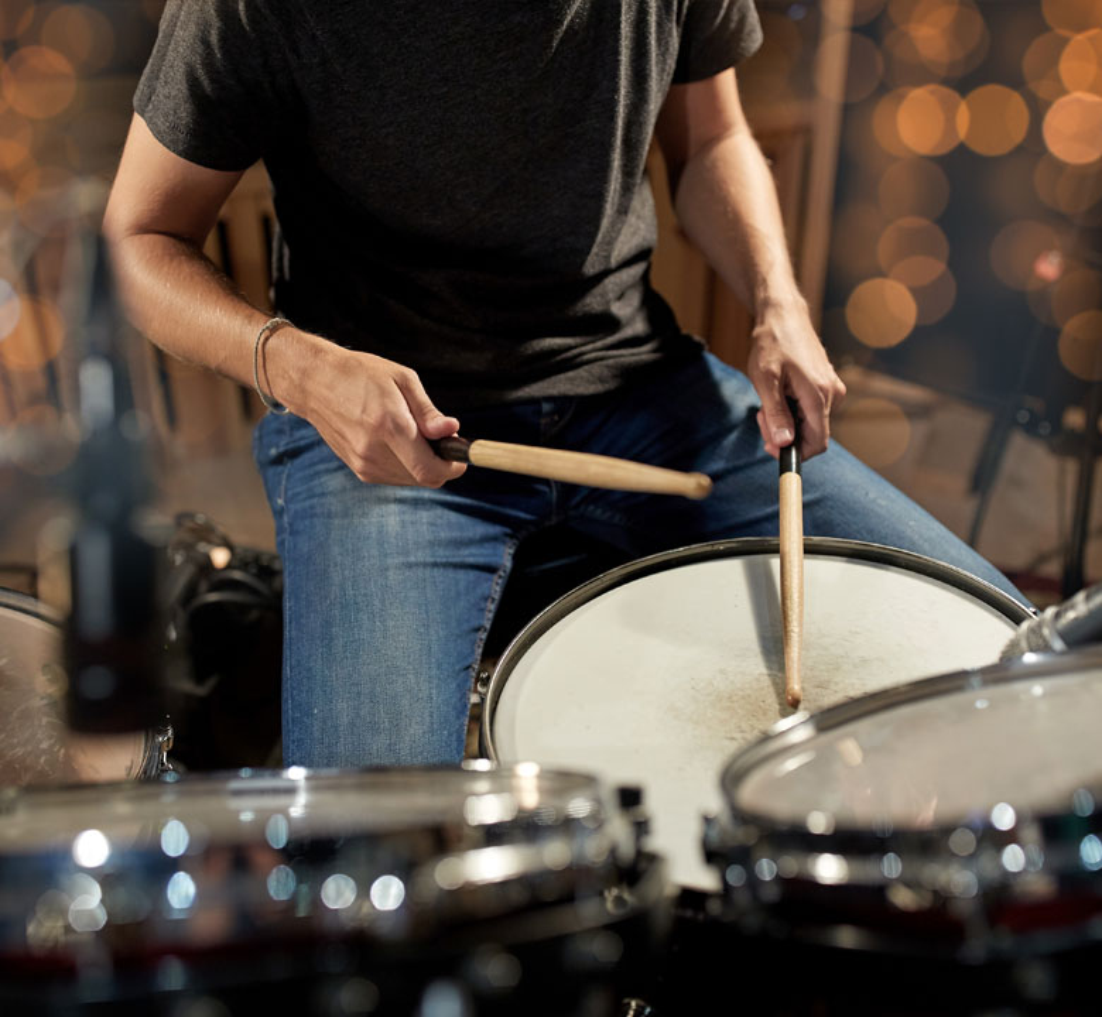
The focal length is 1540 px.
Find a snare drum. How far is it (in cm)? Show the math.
Pixel: (724, 665)
Edge pixels: (482, 733), (1003, 593)
Size in the image = √((1003 − 482)² + (733 − 593)²) = 539 px
Real size ≈ 35.7 cm
Distance from the camera = focal length × real size / size in the image = 1540 × 35.7 / 539 = 102.0 cm
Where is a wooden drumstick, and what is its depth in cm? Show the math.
Pixel: (793, 562)
Edge pixels: (793, 404), (793, 706)
Size in the image = 706 − 404 = 302 px
Real size ≈ 20.4 cm
Distance from the camera = focal length × real size / size in the image = 1540 × 20.4 / 302 = 104.0 cm
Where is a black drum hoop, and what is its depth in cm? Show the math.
Pixel: (717, 554)
Edge pixels: (509, 643), (1030, 609)
Size in the image = √((1030 − 509)² + (643 − 609)²) = 522 px
Real size ≈ 36.3 cm
Distance from the camera = focal length × real size / size in the image = 1540 × 36.3 / 522 = 107.1 cm
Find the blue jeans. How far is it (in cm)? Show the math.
Pixel: (469, 530)
Edge pixels: (288, 620), (837, 445)
Size in the image = √((837 − 288)² + (620 − 445)²) = 576 px
Real size ≈ 43.6 cm
Distance from the camera = focal length × real size / size in the image = 1540 × 43.6 / 576 = 116.6 cm
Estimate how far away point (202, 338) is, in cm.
117.1
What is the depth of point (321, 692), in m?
1.074
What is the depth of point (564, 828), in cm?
74.9
